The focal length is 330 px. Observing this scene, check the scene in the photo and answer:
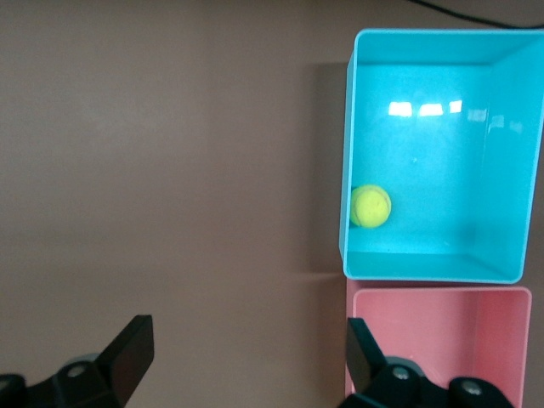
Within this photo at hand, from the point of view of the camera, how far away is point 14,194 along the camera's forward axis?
1.779 ft

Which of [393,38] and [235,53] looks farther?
[235,53]

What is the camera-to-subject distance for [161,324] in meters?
0.56

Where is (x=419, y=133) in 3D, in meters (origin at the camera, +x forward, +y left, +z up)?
(0.512, -0.227, 0.112)

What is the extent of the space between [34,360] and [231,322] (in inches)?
14.25

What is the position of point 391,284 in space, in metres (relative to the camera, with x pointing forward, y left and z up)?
(0.467, -0.167, -0.113)

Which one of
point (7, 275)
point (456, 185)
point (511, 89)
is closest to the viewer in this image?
point (511, 89)

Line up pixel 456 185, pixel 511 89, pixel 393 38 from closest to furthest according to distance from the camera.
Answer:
pixel 393 38 → pixel 511 89 → pixel 456 185

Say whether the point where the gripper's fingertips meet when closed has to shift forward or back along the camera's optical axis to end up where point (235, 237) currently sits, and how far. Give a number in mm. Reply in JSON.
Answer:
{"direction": "forward", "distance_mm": 376}

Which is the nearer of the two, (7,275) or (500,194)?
(500,194)

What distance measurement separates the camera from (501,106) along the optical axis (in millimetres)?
477

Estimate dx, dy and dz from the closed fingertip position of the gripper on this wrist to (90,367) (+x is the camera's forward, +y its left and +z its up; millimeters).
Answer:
(-56, 50, 6)

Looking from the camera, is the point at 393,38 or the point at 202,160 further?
the point at 202,160

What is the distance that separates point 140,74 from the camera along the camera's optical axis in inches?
20.17

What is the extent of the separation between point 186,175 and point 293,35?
27.3 cm

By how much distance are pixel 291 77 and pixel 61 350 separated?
60.9 centimetres

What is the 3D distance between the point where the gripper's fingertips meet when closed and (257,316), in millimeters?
413

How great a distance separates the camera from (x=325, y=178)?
1.722ft

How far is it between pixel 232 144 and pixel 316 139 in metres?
0.13

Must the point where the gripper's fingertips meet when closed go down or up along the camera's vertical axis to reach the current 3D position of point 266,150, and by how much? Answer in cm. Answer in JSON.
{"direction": "up", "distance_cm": 14.7}

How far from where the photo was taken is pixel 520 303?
1.512 feet

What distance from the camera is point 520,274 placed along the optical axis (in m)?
0.43

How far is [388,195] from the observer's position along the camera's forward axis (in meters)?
0.49

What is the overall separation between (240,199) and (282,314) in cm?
20.6

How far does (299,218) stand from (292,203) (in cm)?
2.7

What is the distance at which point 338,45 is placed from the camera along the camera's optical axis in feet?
1.64

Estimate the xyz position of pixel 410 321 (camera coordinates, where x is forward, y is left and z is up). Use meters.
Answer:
(0.549, -0.228, -0.195)
